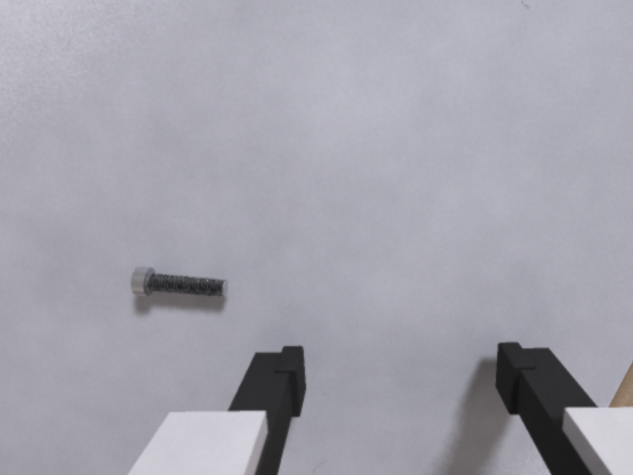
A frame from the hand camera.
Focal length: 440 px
The bolt at (175, 283) sits 144 mm from the camera.
The range from the camera to the surface at (74, 393) is 167 mm.
The depth at the surface at (525, 222) is 136 mm.
The camera is separated from the surface at (66, 448) by 174 mm.
Between the surface at (229, 348) and the surface at (95, 49), the nearer to the camera turns out to be the surface at (95, 49).
Going straight from the surface at (74, 393) to the bolt at (175, 283) covers 64 mm.
The Euclidean distance from the surface at (95, 49) to the surface at (66, 448) measures 144 mm.
